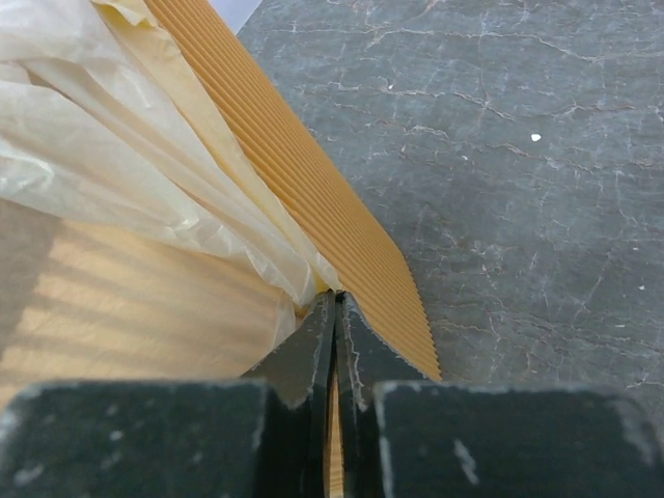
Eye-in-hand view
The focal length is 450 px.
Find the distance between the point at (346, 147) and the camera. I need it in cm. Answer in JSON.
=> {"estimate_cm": 43.8}
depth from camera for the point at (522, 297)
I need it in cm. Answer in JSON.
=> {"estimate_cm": 30.2}
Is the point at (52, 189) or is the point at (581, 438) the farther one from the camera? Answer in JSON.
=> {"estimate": "point at (52, 189)"}
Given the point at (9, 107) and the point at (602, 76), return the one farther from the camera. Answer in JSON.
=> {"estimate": "point at (602, 76)"}
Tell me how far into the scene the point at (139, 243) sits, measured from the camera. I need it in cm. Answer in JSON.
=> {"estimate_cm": 12.0}
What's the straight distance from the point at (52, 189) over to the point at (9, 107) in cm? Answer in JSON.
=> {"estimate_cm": 1.9}
